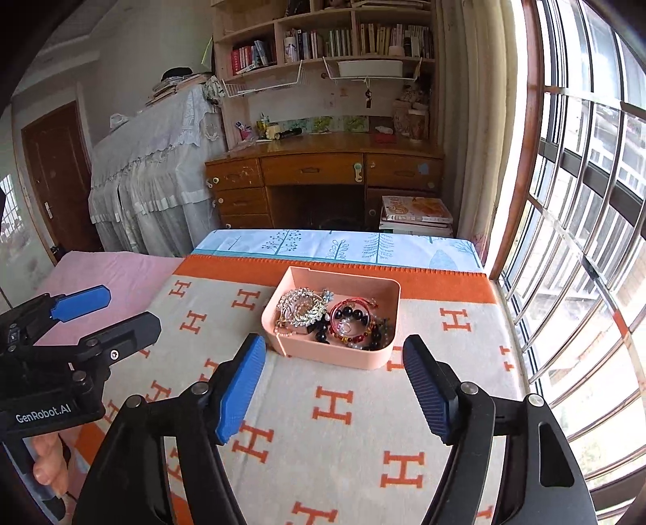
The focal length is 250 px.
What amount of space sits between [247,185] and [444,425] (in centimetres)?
130.6

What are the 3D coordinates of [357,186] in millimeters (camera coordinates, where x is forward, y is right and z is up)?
(1219, 129, 469)

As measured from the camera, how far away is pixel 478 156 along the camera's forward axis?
54.2 centimetres

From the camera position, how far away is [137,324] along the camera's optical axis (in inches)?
4.06

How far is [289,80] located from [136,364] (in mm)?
1599

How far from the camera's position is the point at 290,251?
518mm

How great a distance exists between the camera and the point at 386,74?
88.1 cm

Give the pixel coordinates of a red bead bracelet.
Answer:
[351,319]

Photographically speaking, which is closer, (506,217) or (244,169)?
(506,217)

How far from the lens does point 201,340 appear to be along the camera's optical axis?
0.353 meters

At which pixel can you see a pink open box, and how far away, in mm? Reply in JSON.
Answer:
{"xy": [335, 355], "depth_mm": 295}

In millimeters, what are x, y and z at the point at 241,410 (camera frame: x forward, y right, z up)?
(81, -35, -51)

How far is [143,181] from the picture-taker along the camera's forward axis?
3.691 ft

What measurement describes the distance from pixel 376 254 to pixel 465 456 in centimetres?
45.5

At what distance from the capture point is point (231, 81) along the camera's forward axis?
1028mm

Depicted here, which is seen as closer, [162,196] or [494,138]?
[494,138]

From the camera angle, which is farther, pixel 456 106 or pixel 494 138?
pixel 456 106

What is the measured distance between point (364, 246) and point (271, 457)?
1.381 feet

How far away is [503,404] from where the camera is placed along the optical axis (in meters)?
0.066
